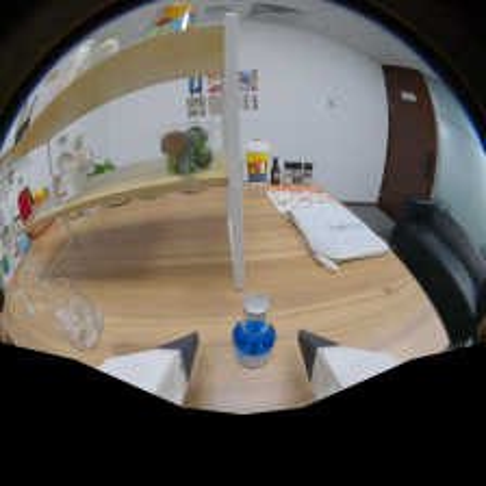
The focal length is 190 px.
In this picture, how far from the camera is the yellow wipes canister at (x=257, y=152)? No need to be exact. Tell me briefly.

Around 55cm.

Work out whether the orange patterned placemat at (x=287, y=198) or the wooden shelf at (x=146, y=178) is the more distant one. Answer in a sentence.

The orange patterned placemat is further.

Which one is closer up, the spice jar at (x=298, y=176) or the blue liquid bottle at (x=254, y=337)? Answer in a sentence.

The blue liquid bottle is closer.

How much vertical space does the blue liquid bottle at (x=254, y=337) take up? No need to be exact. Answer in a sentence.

Its top is 10cm up.

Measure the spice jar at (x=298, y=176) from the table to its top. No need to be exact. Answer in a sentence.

Its top is 7cm up.

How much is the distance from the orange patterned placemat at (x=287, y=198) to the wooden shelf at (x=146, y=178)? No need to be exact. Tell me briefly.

Around 43cm.

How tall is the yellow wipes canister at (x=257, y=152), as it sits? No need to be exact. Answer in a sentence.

Its top is 15cm up.

